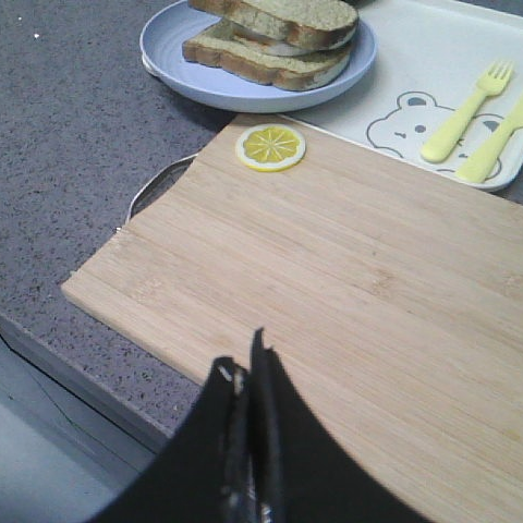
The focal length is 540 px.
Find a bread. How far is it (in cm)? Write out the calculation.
Location: (213, 48)
Edges: (185, 41), (341, 70)
Apparent span = √((341 - 185)² + (70 - 41)²) = 159 px
Actual span ≈ 15.3 cm
Distance from the camera = focal length · actual span / apparent span = 540 · 15.3 / 159 = 52.0 cm
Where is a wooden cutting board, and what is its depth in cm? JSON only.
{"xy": [418, 300], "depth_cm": 35.2}
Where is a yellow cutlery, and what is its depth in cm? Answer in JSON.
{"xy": [476, 168], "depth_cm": 43.8}
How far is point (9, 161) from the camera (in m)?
0.483
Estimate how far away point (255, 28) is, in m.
0.483
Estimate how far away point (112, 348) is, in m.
0.360
